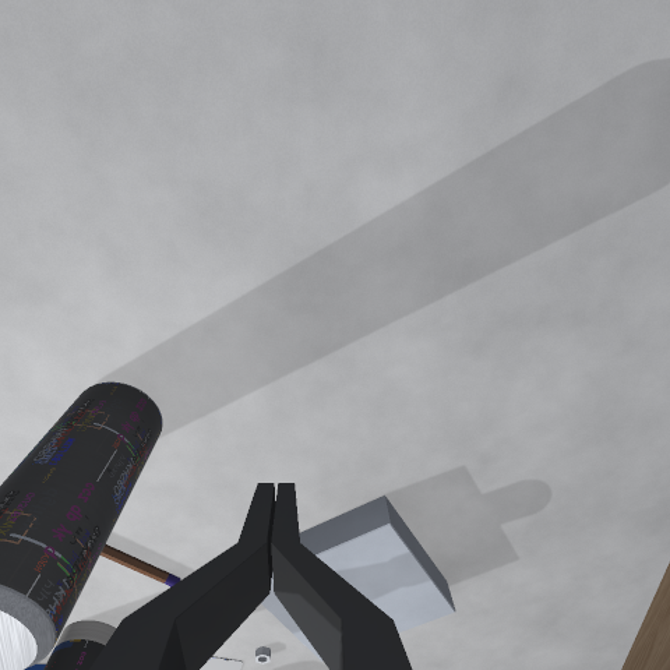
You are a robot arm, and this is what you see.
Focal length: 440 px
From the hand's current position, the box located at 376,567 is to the right.
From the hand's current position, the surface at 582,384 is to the right.
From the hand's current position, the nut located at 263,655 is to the left.
